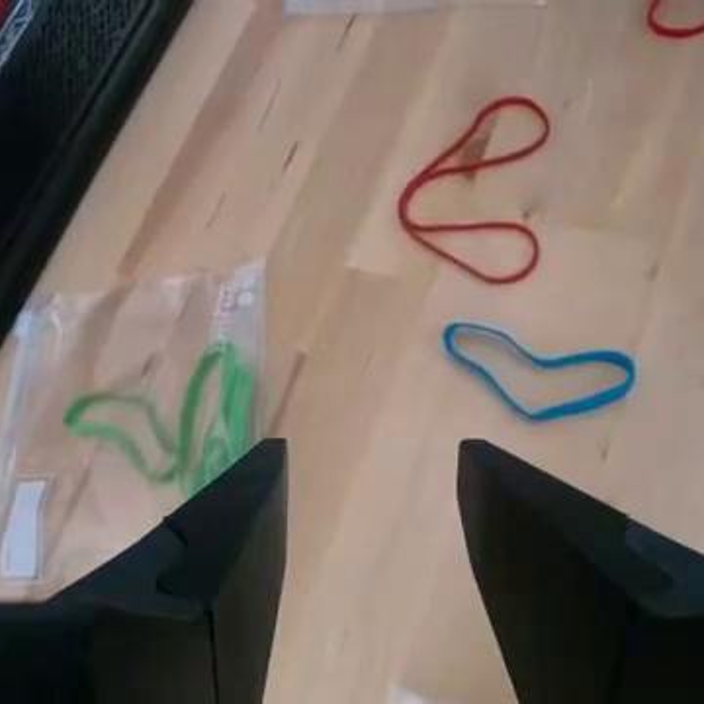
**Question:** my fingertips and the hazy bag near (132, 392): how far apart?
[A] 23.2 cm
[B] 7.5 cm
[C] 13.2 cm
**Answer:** A

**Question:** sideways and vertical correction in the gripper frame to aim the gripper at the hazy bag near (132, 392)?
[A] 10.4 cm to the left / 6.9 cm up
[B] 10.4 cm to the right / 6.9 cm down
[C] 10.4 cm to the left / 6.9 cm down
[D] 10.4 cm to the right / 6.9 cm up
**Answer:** C

